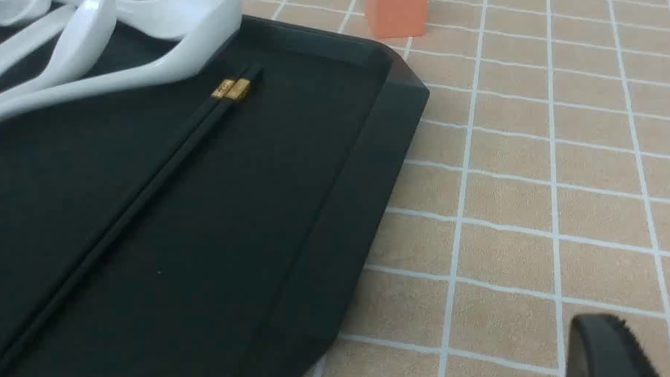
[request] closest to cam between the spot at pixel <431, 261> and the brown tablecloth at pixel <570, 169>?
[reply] the spot at pixel <431, 261>
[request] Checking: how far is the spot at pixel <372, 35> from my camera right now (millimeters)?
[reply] 497 millimeters
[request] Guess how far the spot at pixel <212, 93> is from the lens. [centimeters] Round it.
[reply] 43 centimeters
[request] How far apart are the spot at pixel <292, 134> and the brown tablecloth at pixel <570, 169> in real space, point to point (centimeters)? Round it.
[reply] 17 centimeters
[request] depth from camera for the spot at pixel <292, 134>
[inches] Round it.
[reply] 16 inches
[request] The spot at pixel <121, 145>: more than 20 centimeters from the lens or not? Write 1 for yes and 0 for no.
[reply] 1
